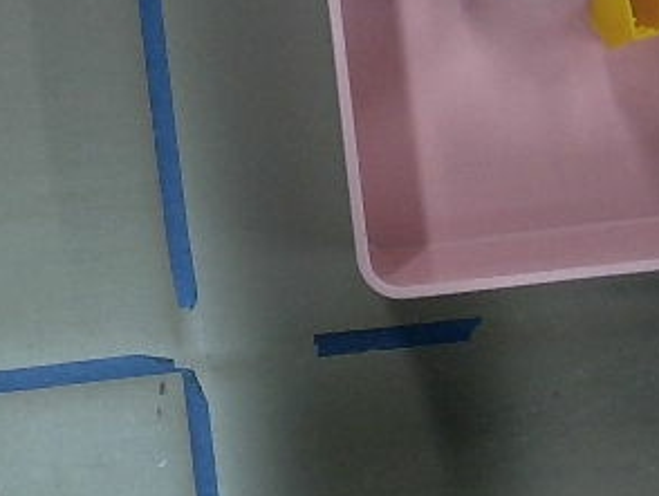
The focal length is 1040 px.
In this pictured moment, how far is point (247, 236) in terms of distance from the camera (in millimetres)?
464

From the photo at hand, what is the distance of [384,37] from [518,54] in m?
0.060

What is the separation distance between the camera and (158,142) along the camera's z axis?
1.507ft

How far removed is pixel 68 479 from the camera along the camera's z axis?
18.35 inches

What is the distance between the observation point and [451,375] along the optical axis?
1.551 ft

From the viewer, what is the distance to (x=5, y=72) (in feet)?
1.489

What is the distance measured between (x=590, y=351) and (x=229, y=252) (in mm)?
168

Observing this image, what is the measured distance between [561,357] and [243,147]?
0.171 meters

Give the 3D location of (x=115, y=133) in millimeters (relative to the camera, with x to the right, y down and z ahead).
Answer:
(-96, -51, 458)

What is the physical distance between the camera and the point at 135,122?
1.504ft

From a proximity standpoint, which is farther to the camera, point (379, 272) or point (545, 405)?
point (545, 405)

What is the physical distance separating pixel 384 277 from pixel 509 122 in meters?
0.112

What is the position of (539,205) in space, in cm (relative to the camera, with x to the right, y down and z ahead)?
(9.3, -1.9, 46.9)

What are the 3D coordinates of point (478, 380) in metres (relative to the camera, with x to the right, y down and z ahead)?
(0.067, 0.060, 0.474)

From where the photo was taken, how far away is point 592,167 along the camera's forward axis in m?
0.469

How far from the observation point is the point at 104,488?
467 mm

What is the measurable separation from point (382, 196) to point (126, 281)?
0.396 ft

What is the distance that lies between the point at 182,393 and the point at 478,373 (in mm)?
134

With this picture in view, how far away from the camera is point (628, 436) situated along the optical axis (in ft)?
1.571
